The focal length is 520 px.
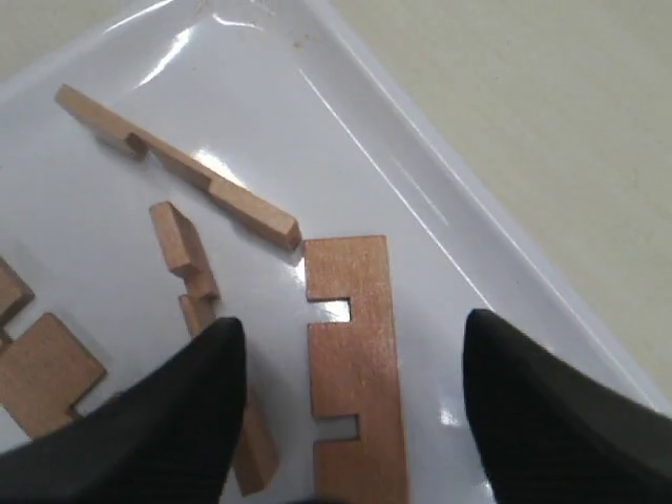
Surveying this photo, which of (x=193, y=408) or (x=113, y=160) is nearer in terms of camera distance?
(x=193, y=408)

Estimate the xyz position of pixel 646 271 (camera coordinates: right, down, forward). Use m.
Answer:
(0.098, 0.013, 0.164)

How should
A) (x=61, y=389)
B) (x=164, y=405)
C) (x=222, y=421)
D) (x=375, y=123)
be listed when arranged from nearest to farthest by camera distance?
(x=164, y=405) < (x=222, y=421) < (x=61, y=389) < (x=375, y=123)

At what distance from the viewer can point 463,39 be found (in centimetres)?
18.0

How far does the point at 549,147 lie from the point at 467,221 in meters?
0.040

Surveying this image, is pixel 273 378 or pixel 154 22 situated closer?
pixel 273 378

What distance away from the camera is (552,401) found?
0.077m

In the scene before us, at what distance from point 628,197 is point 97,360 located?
17.1cm

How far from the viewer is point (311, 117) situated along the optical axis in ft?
0.561

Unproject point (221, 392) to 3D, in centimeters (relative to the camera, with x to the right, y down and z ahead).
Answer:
(-2.2, 3.1, 9.9)

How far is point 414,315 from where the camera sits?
15.8 centimetres

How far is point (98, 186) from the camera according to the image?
16.3 centimetres

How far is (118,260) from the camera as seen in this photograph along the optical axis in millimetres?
158

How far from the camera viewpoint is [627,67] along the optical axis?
179mm

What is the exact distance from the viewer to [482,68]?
0.178m

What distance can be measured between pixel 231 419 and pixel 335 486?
4.8 centimetres

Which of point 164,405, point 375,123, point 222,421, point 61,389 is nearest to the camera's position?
point 164,405

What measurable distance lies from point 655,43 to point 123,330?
200mm

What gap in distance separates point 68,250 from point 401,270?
10.1 cm

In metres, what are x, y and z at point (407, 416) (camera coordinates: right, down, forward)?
(0.021, 0.054, 0.151)

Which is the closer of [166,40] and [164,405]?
[164,405]

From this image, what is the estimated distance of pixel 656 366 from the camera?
0.517 ft
